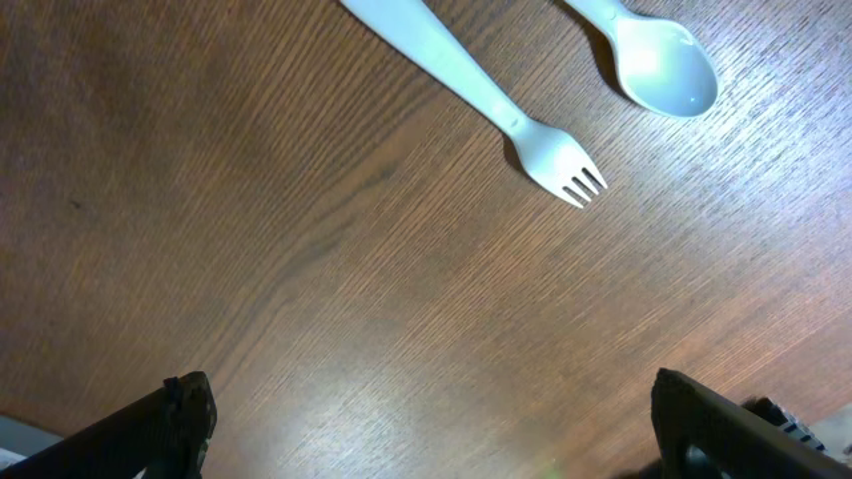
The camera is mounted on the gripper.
[request] Would a small rightward step of the gripper, as seen by the wrist camera, shrink its side-to-side gap to the spoon located at (663, 65)?
[reply] Yes
[request] Exchanging the spoon located at (663, 65) with the fork located at (404, 21), does the fork located at (404, 21) travel toward the image's left or right side?
[reply] Right
